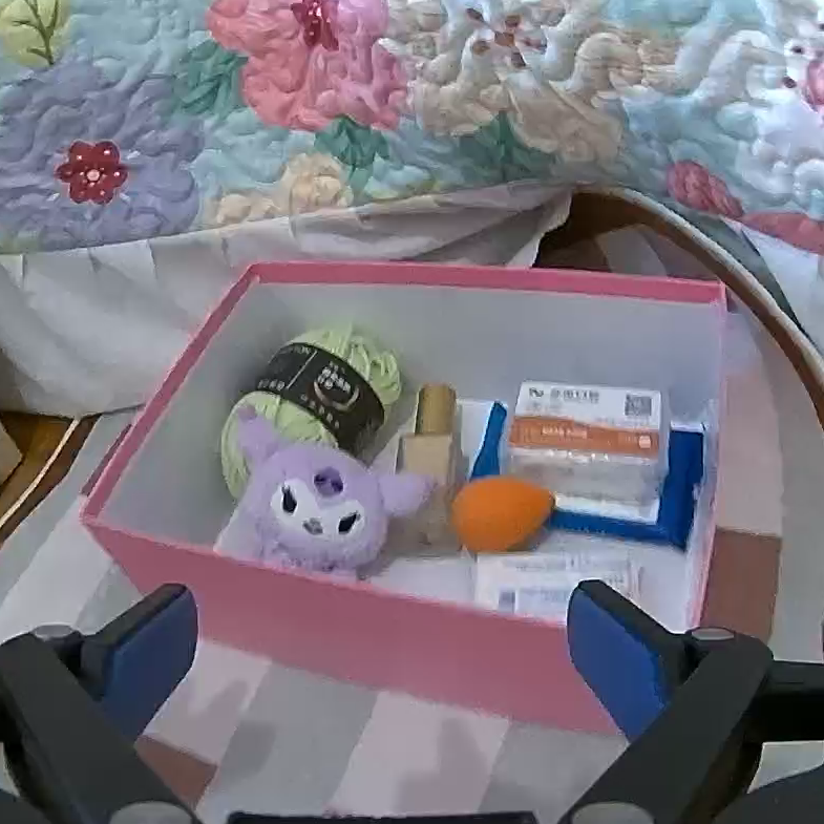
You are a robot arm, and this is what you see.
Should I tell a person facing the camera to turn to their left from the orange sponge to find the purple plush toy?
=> No
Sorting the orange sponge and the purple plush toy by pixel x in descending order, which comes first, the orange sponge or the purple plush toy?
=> The orange sponge
